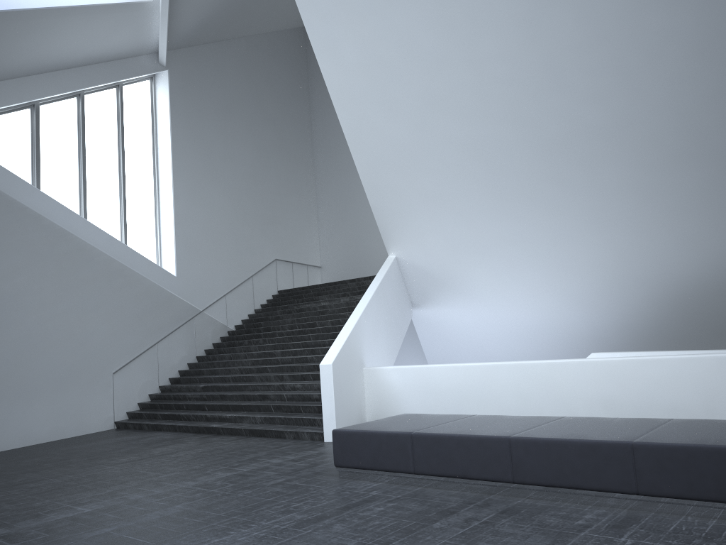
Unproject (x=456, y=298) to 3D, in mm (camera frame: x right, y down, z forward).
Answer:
(2413, 665, 16151)

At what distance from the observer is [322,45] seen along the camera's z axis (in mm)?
11570

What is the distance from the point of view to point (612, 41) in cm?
865

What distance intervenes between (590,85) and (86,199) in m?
11.7

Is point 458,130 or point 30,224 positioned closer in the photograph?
point 458,130

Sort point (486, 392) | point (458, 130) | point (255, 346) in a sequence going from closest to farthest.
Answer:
point (486, 392), point (458, 130), point (255, 346)

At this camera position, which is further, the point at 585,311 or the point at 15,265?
the point at 585,311

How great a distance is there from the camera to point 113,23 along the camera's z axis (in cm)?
1417

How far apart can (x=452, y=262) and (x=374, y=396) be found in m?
4.41

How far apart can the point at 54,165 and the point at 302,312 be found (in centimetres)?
732

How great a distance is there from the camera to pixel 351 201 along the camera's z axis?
2408cm

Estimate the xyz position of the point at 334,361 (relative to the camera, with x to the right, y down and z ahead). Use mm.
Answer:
(-479, 1485, 10494)

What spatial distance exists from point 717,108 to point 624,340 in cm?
649

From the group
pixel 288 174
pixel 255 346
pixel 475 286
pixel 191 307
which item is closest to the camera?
pixel 475 286

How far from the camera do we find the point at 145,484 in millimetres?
7866

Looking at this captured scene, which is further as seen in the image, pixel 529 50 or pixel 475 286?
pixel 475 286

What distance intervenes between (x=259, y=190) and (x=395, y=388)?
38.5 feet

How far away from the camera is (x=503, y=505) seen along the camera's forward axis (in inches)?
226

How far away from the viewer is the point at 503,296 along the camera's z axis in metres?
15.0

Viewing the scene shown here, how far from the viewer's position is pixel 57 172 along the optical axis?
14.6 m

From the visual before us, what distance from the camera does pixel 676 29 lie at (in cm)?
808

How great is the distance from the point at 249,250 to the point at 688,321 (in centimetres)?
1308

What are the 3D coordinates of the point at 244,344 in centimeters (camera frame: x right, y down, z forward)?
(-327, 198, 1732)
